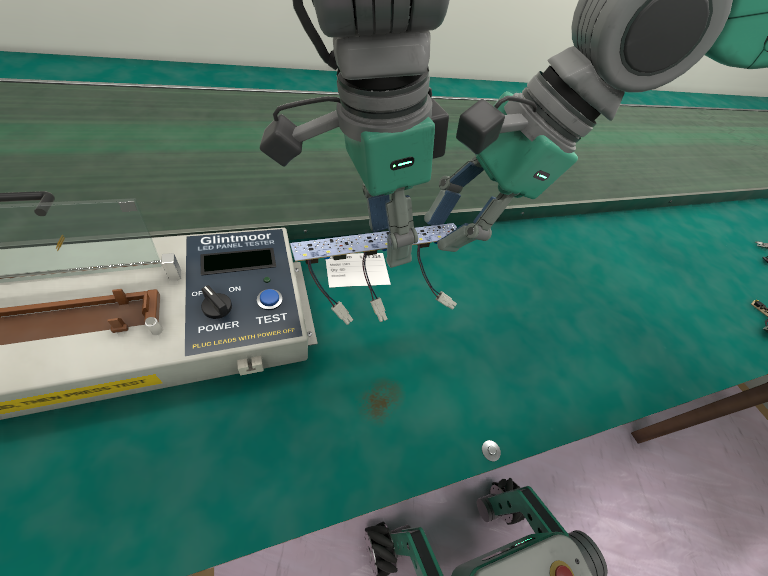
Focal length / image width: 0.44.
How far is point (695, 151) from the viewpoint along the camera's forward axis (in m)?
0.934

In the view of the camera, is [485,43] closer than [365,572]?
No

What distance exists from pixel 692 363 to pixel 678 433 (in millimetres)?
1077

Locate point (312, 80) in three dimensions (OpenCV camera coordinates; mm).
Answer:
(-172, -500, 849)

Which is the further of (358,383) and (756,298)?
(756,298)

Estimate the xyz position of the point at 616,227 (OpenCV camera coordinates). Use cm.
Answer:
(46.8, -12.2, 70.9)

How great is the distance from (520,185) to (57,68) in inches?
36.20

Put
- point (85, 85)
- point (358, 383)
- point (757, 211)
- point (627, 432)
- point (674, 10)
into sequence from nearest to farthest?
point (674, 10) < point (358, 383) < point (85, 85) < point (757, 211) < point (627, 432)

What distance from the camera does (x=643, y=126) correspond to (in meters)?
0.973

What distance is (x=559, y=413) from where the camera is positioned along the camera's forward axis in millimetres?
443

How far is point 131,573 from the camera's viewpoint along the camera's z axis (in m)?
0.289

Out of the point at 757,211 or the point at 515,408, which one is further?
the point at 757,211

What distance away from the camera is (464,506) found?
103.2 cm

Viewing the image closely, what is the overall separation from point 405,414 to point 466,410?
76mm

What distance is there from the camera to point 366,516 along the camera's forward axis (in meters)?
0.974

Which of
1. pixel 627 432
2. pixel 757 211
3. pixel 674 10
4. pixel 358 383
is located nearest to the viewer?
pixel 674 10

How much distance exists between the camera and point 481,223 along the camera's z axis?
0.338m

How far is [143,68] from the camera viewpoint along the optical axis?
0.747m

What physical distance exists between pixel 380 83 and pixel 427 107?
0.146 ft

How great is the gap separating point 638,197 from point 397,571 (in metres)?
1.066

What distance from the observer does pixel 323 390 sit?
40.7 centimetres

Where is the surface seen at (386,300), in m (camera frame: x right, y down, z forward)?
(0.004, 0.018, 0.500)

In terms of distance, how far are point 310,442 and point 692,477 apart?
1495 millimetres
